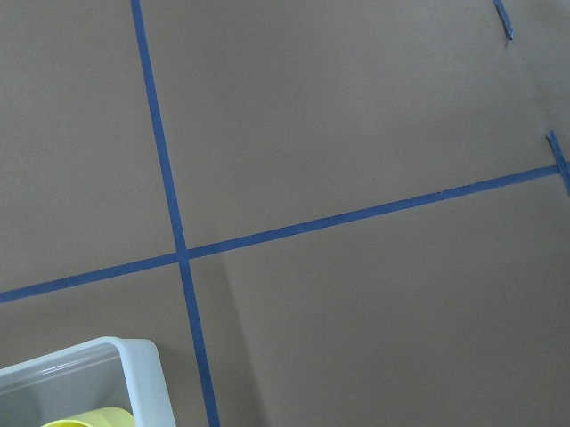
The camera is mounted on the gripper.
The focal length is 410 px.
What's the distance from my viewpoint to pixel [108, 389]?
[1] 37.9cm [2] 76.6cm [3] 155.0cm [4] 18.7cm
1
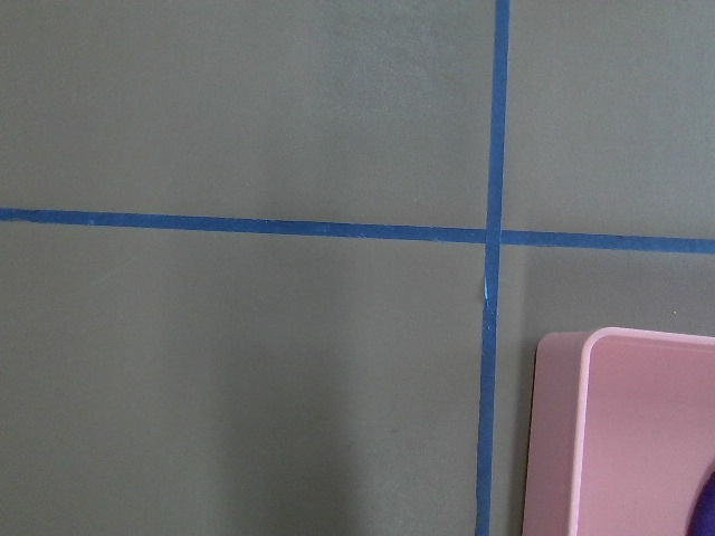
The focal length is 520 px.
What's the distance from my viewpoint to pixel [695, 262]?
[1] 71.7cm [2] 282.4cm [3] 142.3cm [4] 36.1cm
4
